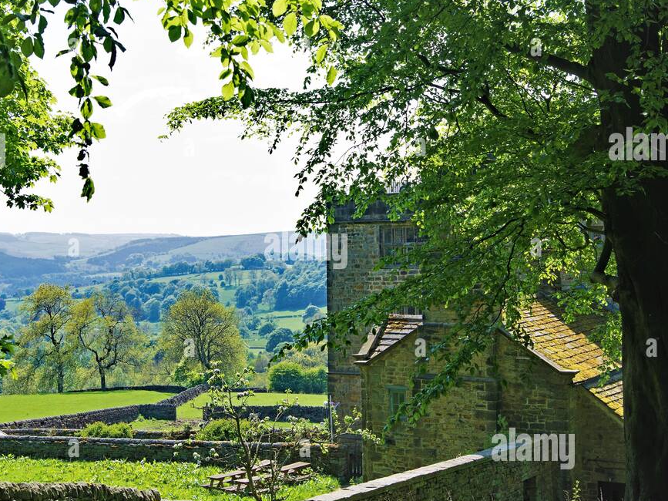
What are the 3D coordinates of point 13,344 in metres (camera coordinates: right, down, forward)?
(-2.74, 0.80, 6.14)

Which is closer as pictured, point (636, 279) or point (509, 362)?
point (636, 279)

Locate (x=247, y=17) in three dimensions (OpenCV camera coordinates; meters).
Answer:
(-0.55, -1.49, 4.75)

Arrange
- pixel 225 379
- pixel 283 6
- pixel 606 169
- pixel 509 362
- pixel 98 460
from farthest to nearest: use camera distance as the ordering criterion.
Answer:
pixel 98 460
pixel 509 362
pixel 225 379
pixel 606 169
pixel 283 6

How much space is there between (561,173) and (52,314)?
7332 cm

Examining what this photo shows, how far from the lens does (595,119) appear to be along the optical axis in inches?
378

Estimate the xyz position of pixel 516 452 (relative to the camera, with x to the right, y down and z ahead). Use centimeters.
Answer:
(389, 431, 1565)

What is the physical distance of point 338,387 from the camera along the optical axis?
28.8 metres

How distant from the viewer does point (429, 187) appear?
32.1ft

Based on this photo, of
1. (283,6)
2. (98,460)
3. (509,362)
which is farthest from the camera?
(98,460)

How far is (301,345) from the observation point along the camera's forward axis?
914cm

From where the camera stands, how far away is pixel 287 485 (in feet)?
70.0

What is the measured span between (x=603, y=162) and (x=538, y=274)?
157 inches

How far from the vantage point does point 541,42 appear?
32.4 ft

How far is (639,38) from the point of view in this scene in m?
7.92

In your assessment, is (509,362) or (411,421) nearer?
(411,421)

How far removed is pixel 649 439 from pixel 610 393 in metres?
8.55

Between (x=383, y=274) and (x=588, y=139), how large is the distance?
18026 mm

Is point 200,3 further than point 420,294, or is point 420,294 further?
point 420,294

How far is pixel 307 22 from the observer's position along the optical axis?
4646 millimetres

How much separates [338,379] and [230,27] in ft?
81.4

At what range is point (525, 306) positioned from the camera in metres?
12.9

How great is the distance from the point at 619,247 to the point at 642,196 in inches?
28.8
